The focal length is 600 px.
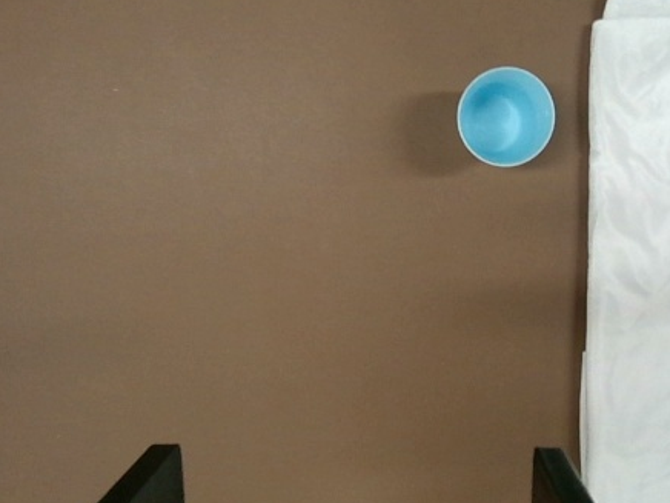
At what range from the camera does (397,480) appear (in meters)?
0.602

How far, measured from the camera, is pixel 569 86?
0.528 metres

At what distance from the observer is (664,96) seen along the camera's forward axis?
0.510m

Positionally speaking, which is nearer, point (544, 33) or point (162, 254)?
point (544, 33)

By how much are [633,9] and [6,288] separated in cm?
65.2

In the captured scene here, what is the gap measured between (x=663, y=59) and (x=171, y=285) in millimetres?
506

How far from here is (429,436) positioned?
0.591 metres

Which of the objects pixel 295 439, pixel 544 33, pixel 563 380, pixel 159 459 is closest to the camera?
pixel 159 459

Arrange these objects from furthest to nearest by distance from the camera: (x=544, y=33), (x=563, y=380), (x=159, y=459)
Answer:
(x=563, y=380) > (x=544, y=33) > (x=159, y=459)

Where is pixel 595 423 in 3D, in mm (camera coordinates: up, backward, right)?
(-168, -553, 253)

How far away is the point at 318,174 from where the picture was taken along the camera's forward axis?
0.569 metres

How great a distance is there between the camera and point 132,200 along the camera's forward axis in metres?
0.596

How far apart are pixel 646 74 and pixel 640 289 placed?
19.7cm

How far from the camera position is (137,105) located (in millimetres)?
582

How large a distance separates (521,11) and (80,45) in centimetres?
40.9

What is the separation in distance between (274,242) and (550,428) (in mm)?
330

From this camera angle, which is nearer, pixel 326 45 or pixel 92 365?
pixel 326 45

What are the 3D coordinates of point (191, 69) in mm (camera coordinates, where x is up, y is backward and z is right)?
(169, -571, -132)

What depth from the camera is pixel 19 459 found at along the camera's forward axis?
0.650 m

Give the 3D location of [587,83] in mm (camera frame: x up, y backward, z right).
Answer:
(153, -525, 231)

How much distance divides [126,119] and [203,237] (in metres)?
0.132

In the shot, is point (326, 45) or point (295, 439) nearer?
point (326, 45)

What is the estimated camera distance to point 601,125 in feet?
1.702
